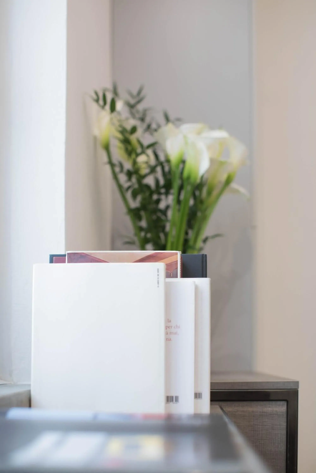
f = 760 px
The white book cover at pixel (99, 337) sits 4.1 ft from the camera.
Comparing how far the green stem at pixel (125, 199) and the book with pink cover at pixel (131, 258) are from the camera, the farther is the green stem.
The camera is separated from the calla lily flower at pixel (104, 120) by 5.8 ft.
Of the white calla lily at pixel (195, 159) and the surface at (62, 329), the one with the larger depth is the white calla lily at pixel (195, 159).
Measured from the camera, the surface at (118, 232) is 6.9 ft away.
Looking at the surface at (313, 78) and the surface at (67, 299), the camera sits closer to the surface at (67, 299).
